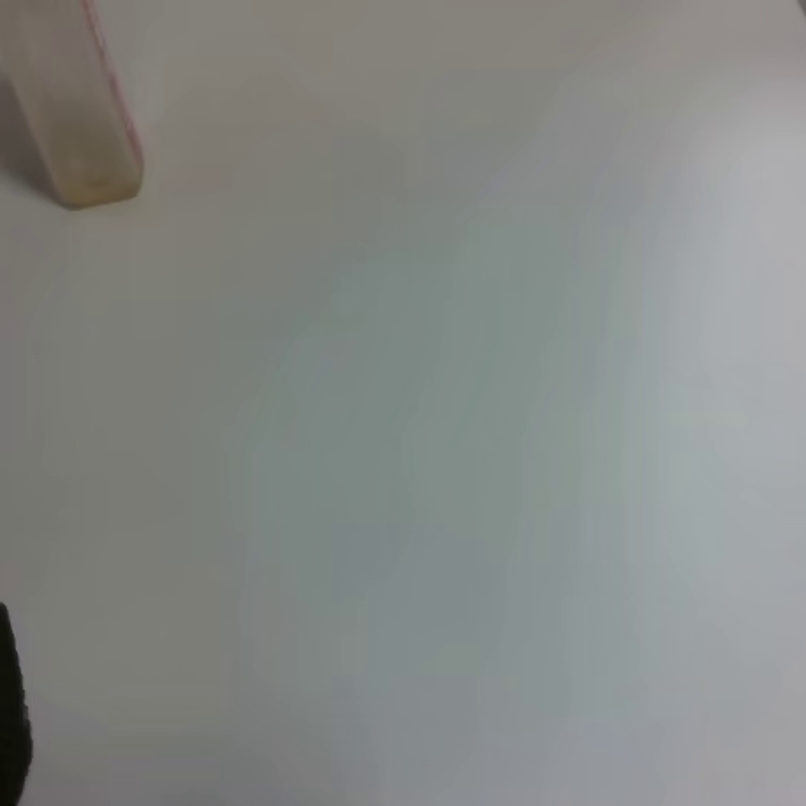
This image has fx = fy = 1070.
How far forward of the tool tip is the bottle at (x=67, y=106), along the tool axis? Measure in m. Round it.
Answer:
I'd say 0.38 m.
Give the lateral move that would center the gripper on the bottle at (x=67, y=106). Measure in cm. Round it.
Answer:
Estimate: 15 cm to the left.
